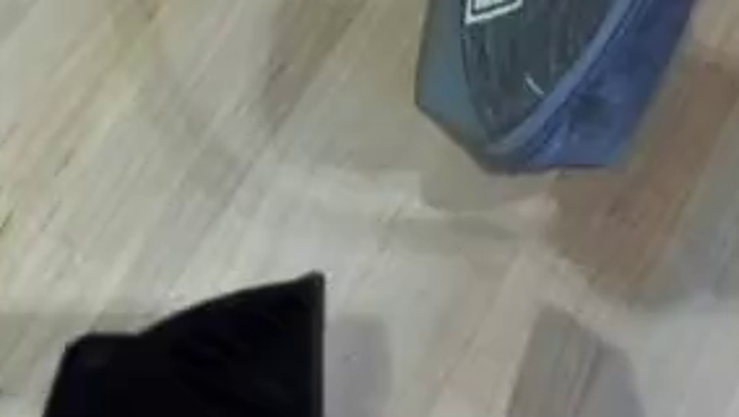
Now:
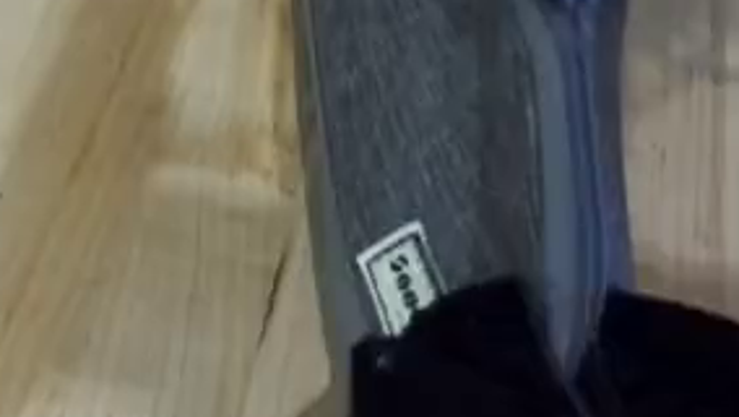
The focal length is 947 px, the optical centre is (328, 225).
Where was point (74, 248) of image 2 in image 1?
out of view
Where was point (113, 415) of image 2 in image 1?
out of view
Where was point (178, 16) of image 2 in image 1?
out of view
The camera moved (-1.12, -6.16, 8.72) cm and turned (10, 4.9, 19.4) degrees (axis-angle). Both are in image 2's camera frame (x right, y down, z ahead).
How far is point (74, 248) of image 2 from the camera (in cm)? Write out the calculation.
Same point in image 1: out of view, so can't triangulate
Depth by eye ≈ 27.0 cm
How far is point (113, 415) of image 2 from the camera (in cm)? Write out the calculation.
Same point in image 1: out of view, so can't triangulate
Depth by eye ≈ 25.1 cm
